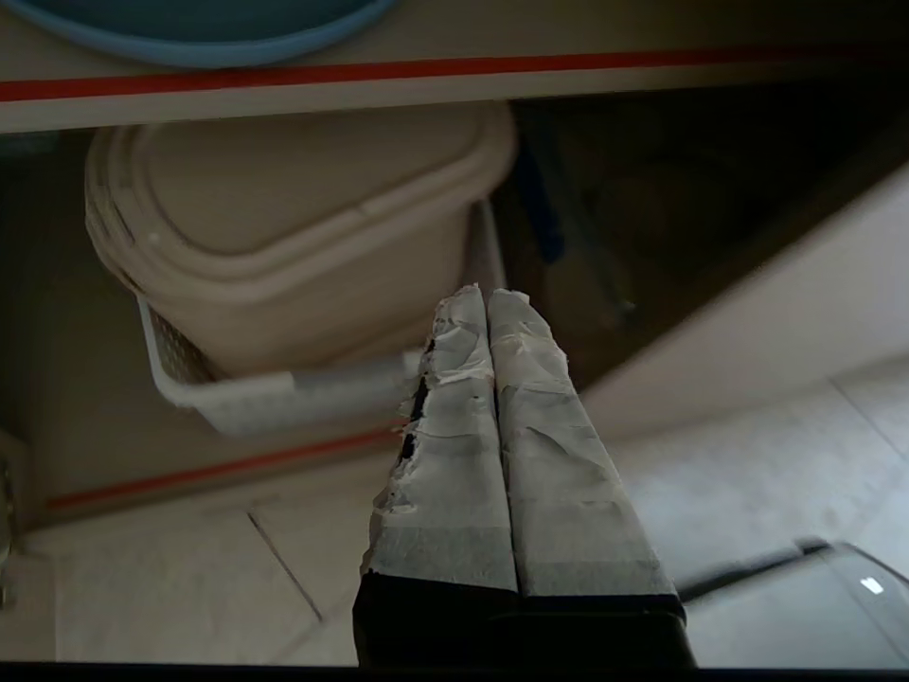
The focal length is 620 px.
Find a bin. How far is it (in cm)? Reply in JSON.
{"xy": [281, 237], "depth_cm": 33.2}
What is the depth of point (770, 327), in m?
0.322
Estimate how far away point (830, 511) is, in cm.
79.8
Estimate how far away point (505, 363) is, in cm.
10.3
